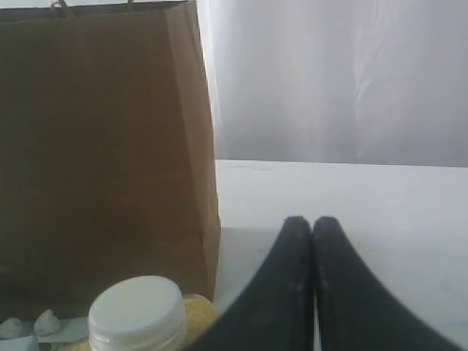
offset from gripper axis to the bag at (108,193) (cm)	left 16, then down 11
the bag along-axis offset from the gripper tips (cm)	24
